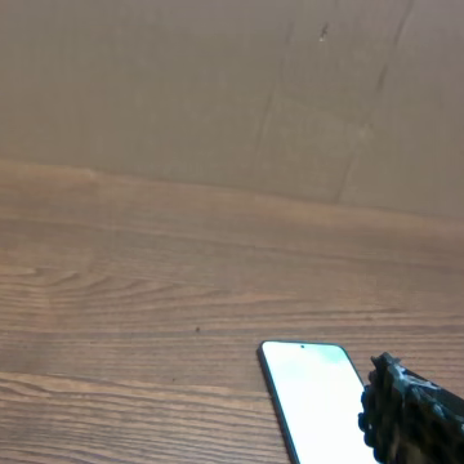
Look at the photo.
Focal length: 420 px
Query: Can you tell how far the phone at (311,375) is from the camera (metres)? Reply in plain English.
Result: Somewhere near 0.320 meters.
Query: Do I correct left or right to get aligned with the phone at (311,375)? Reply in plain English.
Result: Right, judging by the image.
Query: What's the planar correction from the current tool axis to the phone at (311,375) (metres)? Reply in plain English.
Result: Shift 0.106 meters to the right and 0.167 meters down.
